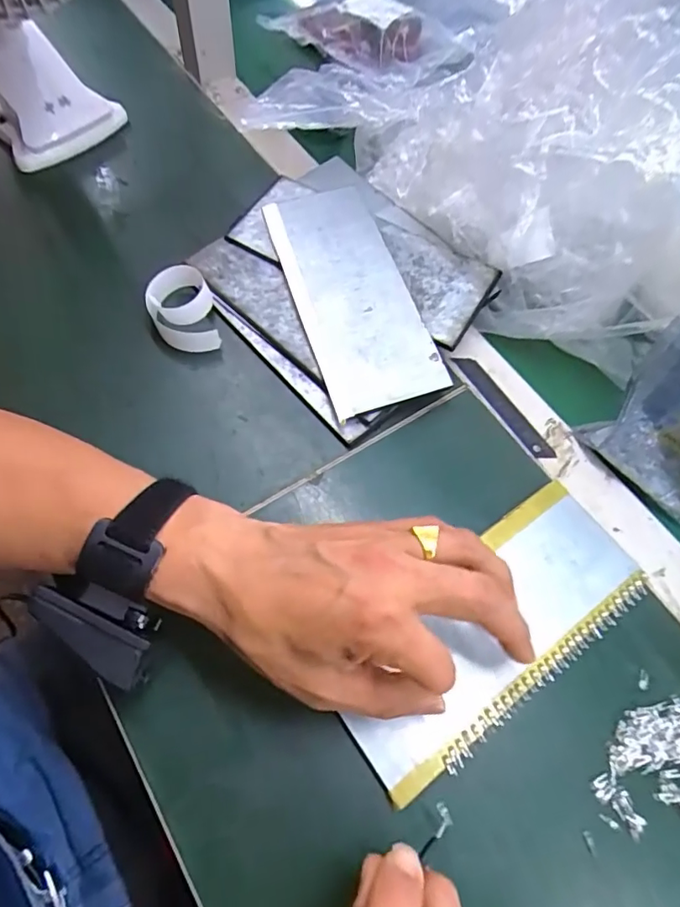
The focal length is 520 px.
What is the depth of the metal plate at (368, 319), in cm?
39.7
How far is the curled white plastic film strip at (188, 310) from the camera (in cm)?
38.8
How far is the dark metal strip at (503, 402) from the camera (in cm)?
37.9
